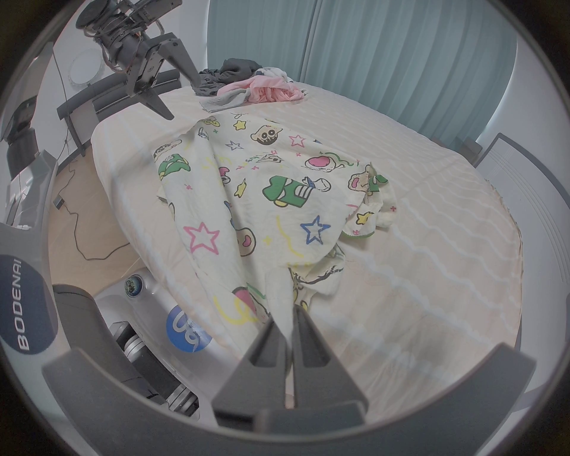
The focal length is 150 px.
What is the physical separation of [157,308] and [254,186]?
316 mm

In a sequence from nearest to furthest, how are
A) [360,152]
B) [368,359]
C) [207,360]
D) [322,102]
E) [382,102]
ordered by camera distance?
[368,359], [207,360], [360,152], [322,102], [382,102]

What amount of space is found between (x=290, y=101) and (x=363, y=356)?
70.9 cm

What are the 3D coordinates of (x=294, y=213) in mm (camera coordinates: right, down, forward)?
(8, -12, 126)

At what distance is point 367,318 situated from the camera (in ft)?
0.417

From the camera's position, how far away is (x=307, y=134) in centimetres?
32.2

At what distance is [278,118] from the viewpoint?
361mm

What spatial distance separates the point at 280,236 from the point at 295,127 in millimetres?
334

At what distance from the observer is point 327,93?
84.2 centimetres

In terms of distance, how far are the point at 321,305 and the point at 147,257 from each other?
0.684ft

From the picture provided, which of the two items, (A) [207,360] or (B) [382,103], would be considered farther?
(B) [382,103]

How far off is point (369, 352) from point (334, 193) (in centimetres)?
17.3

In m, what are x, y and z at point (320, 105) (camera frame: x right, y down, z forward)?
(0.152, -0.520, 0.541)

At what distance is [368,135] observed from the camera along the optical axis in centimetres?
41.8

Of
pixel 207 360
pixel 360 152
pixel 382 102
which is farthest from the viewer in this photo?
pixel 382 102

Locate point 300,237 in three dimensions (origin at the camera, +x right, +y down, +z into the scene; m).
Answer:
(0.013, 0.008, 0.120)

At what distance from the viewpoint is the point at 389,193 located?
0.163 meters

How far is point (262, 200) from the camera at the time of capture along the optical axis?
13.2cm

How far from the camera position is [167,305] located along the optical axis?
0.240 meters

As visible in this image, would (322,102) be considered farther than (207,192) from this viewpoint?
Yes

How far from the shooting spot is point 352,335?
118mm

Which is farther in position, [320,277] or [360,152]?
[360,152]

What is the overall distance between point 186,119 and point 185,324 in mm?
490
